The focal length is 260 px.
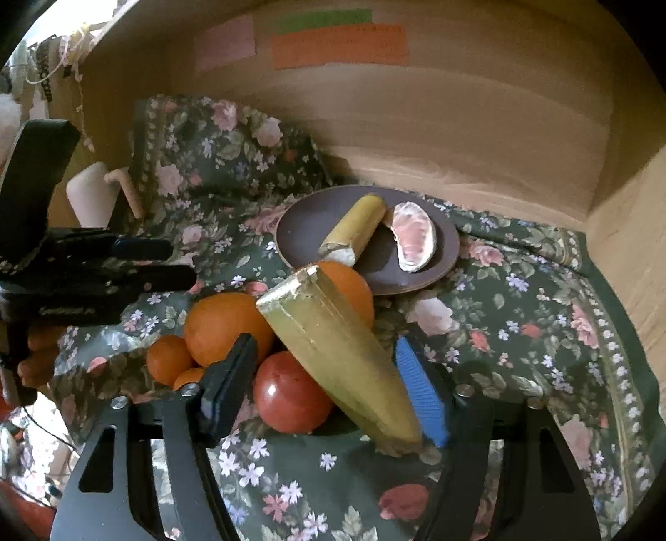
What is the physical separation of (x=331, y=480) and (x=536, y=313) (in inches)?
8.96

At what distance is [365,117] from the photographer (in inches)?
12.29

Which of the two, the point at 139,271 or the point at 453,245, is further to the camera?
the point at 453,245

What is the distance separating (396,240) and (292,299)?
0.582ft

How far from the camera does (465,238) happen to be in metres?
0.28

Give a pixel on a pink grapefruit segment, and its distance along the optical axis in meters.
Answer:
[414,237], 0.238 meters

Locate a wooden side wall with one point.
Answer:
(633, 233)

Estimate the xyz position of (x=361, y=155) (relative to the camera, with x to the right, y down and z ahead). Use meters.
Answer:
(0.053, -0.179, 0.354)

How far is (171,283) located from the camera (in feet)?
0.47

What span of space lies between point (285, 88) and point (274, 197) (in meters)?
0.18

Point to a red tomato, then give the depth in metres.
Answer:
(291, 393), 0.117 metres

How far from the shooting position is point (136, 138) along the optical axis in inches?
10.84

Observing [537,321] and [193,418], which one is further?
[537,321]

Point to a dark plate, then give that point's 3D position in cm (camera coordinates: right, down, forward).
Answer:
[304, 229], at (-2.5, -5.1, 28.2)

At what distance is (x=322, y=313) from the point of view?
102 mm

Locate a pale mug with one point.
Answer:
[94, 194]

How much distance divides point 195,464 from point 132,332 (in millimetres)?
196

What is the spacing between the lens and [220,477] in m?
0.10

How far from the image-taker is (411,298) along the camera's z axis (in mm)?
211

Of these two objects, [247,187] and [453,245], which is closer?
[453,245]

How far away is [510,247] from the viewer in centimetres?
26.2

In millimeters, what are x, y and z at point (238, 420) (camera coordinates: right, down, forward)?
(-55, 90, 135)
